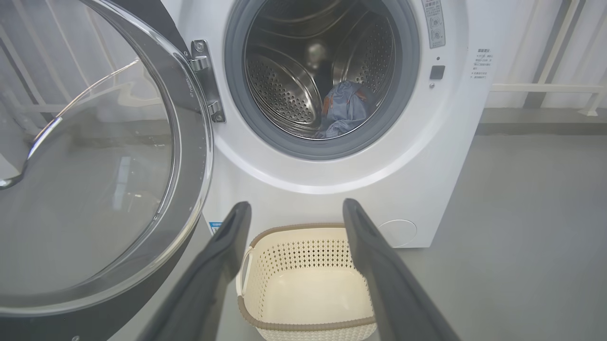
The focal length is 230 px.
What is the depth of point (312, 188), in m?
0.500
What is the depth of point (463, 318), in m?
0.454
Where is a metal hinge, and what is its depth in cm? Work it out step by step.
Position in the image: (207, 80)
Endpoints: (195, 40), (215, 122)
Apparent size = √((215 − 195)² + (122 − 40)²) = 84 px
Actual size ≈ 13.4 cm
Distance = focal length × actual size ÷ apparent size = 230 × 13.4 ÷ 84 = 36.7 cm
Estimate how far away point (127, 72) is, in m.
0.230
